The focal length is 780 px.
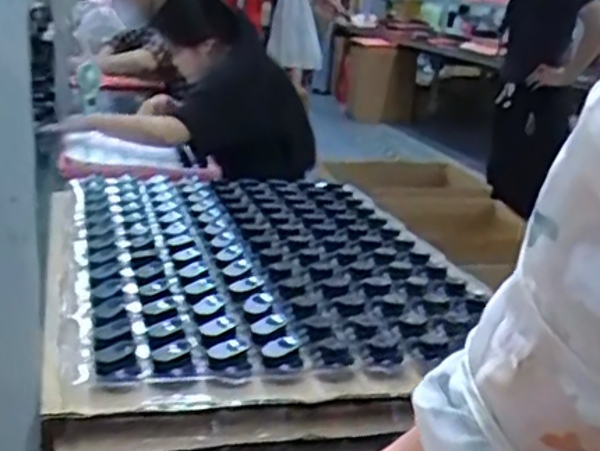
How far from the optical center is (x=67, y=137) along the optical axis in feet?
7.70

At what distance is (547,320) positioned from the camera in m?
0.30

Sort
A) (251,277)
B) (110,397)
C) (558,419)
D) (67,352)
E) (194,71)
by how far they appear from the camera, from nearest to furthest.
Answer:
(558,419) < (110,397) < (67,352) < (251,277) < (194,71)

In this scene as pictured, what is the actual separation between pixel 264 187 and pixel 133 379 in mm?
510

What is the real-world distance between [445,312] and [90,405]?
0.996 ft

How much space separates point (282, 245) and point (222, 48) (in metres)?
1.66

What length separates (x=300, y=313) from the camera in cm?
61.6

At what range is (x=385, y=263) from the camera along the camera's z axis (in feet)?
2.46

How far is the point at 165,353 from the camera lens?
0.52 meters

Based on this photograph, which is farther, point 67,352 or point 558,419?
point 67,352

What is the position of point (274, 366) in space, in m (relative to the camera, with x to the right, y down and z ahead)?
(-0.017, 0.095, 0.526)

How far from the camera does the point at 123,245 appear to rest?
2.408 feet

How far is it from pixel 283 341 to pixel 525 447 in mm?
247

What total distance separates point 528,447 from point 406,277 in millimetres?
416

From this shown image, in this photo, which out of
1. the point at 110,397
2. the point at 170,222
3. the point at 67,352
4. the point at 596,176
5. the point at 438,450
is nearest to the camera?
the point at 596,176

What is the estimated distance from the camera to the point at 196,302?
1.989 feet

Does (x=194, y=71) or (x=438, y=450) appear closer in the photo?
(x=438, y=450)

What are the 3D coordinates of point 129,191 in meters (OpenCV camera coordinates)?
(-0.200, -0.039, 0.908)

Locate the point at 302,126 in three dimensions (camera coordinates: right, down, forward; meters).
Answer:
(0.007, -0.365, 2.902)

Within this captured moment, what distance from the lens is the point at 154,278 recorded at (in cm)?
64.8

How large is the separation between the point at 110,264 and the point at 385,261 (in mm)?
259

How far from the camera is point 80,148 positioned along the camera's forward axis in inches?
93.25

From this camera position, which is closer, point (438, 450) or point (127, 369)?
point (438, 450)
